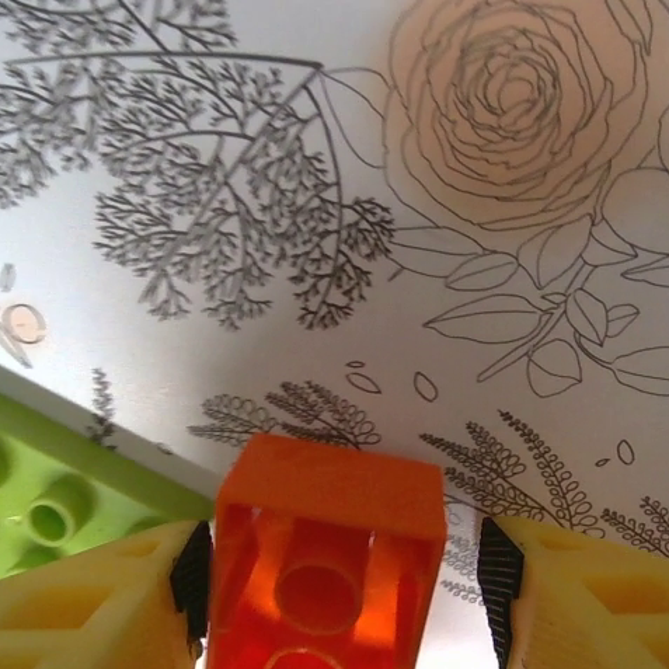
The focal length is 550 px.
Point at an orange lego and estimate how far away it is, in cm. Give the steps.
Location: (331, 532)
Edge pixels: (216, 552), (438, 564)
Apparent size = sqrt((438 - 216)^2 + (564 - 552)^2) = 222 px
Actual size ≈ 3.1 cm
Distance = focal length * actual size / apparent size = 550 * 3.1 / 222 = 7.7 cm
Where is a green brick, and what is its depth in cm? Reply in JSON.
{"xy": [2, 490], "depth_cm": 9.6}
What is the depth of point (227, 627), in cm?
8.2
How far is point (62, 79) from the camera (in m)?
0.09
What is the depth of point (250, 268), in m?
0.09
